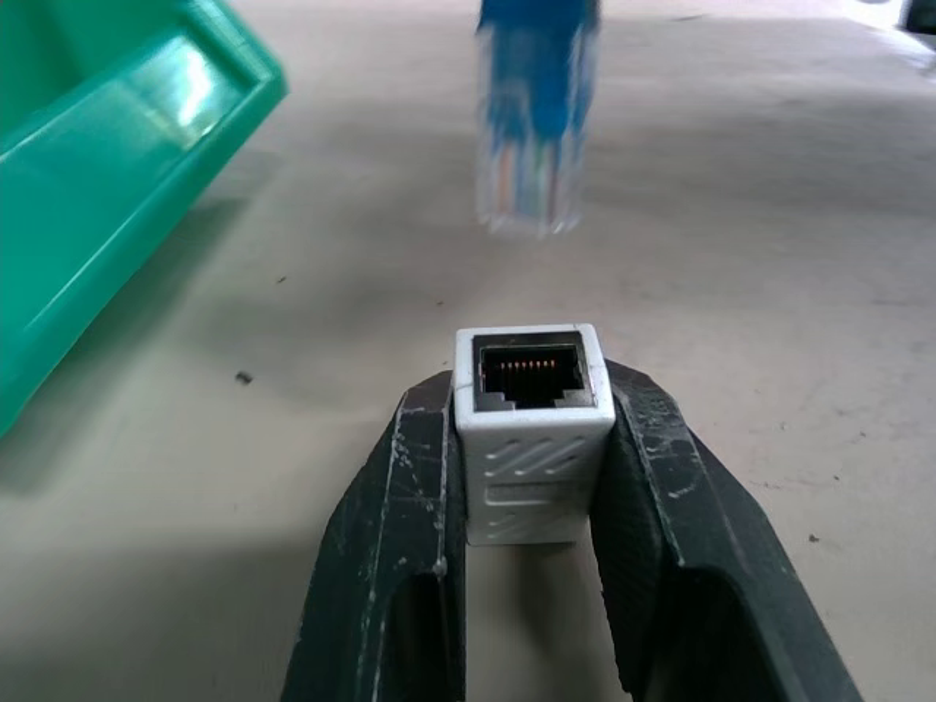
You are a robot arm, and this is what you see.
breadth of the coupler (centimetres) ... 2.0
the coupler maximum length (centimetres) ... 3.4
